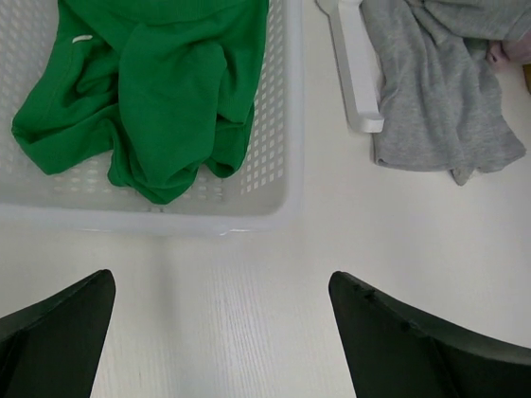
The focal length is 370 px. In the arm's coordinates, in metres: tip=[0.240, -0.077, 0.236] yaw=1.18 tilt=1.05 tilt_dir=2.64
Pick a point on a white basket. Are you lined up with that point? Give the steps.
White basket: at (2, 42)
Where the gripper would land if lowered straight down: (181, 288)
Error right in the picture ≈ -0.159 m
Error up in the picture ≈ 0.196 m
Picture right, in the arm's axes = (cos(yaw), sin(yaw)) = (cos(1.18), sin(1.18)) = (0.381, 0.925)
Picture up, in the arm's axes = (-sin(yaw), cos(yaw)) = (-0.925, 0.381)
Move = error right × picture right + error up × picture up = -0.159 × (0.381, 0.925) + 0.196 × (-0.925, 0.381) = (-0.242, -0.072) m
New position = tip + move = (0.240, -0.077) + (-0.242, -0.072) = (-0.002, -0.149) m
Length of the move = √((-0.242)² + (-0.072)²) = 0.252 m
Lined up (within 0.02 m)? 0.252 ≥ 0.02, so no
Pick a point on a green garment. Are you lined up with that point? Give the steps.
Green garment: at (149, 81)
Where the gripper would land if lowered straight down: (181, 288)
Error right in the picture ≈ -0.039 m
Error up in the picture ≈ 0.172 m
Picture right, in the arm's axes = (cos(yaw), sin(yaw)) = (cos(1.18), sin(1.18)) = (0.381, 0.925)
Picture up, in the arm's axes = (-sin(yaw), cos(yaw)) = (-0.925, 0.381)
Move = error right × picture right + error up × picture up = -0.039 × (0.381, 0.925) + 0.172 × (-0.925, 0.381) = (-0.174, 0.029) m
New position = tip + move = (0.240, -0.077) + (-0.174, 0.029) = (0.066, -0.048) m
Length of the move = √((-0.174)² + 0.029²) = 0.176 m
Lined up (within 0.02 m)? 0.176 ≥ 0.02, so no
